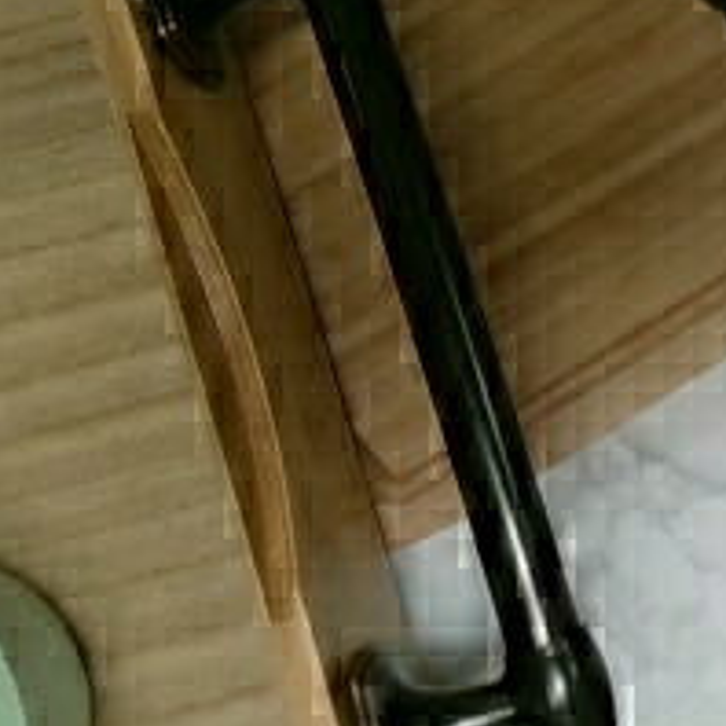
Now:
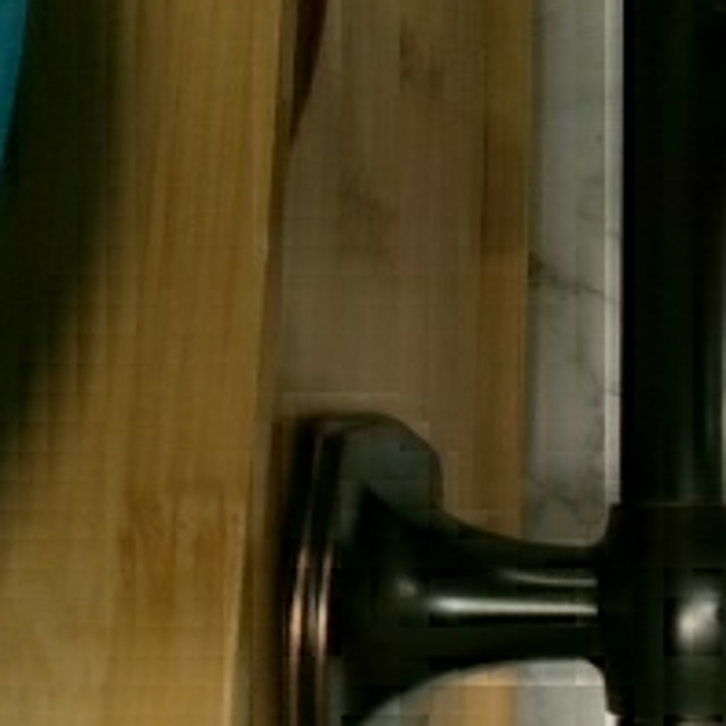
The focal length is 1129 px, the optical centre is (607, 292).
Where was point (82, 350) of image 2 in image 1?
out of view
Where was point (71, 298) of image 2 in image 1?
out of view
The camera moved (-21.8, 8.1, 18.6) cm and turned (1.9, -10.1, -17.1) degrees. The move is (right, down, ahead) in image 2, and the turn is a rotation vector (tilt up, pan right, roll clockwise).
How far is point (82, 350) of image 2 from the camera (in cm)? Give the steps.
In image 1: out of view, so can't triangulate
Depth by eye ~ 12.6 cm
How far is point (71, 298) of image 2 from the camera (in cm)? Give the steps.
In image 1: out of view, so can't triangulate
Depth by eye ~ 12.7 cm
